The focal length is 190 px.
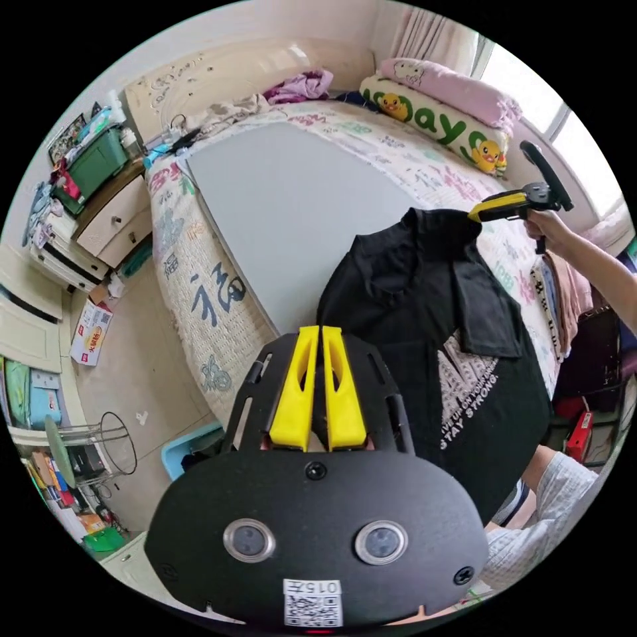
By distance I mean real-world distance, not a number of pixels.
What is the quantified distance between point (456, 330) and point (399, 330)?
117mm

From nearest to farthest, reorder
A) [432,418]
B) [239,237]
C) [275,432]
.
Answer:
[275,432] < [432,418] < [239,237]

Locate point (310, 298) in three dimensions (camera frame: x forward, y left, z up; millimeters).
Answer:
(283, 14, 40)

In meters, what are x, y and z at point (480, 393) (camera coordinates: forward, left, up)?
(0.245, -0.290, -0.125)

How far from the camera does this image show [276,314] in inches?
10.72

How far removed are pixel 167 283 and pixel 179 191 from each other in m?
0.32

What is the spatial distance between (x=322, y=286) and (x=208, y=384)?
0.827 feet

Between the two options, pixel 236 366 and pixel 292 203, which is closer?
pixel 236 366

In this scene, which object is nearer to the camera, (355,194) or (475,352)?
(475,352)

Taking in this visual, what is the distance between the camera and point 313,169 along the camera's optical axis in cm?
37.8

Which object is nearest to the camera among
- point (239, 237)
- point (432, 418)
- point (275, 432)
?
point (275, 432)

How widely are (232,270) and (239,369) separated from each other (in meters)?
0.17

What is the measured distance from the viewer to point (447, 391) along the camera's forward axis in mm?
253

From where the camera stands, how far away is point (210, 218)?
0.33 m

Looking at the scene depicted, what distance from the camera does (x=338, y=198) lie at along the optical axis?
1.142 ft

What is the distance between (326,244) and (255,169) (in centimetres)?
33.2

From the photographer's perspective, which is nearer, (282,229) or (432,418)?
(432,418)

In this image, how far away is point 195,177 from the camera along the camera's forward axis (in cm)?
36.5

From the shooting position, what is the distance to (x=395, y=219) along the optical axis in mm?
342

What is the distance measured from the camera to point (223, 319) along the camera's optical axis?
28.7 cm

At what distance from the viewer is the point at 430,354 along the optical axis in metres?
0.26

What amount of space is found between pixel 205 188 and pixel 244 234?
0.24 m

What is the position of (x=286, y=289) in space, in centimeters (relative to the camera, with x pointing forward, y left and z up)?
(28.3, 5.2, 5.4)
